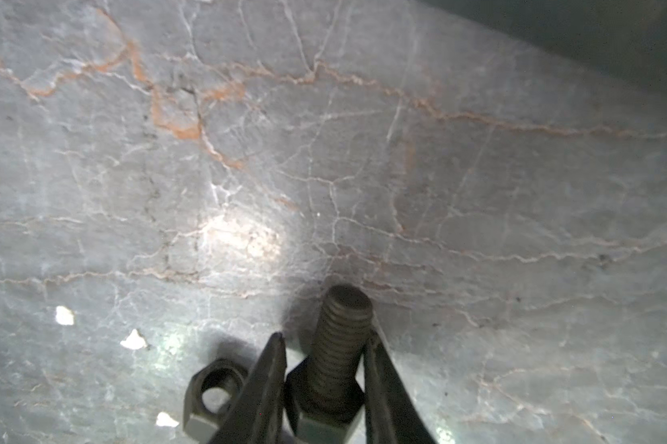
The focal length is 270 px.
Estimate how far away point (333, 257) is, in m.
0.09
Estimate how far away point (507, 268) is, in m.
0.08
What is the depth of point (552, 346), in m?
0.09
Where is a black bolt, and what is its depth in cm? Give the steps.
Position in the image: (343, 326)
Edge pixels: (313, 341), (360, 354)
Size in the image = sqrt((360 - 313)^2 + (354 - 341)^2) = 49 px
True size ≈ 1.4 cm
Distance = focal length * true size / size in the image = 270 * 1.4 / 49 = 7.7 cm
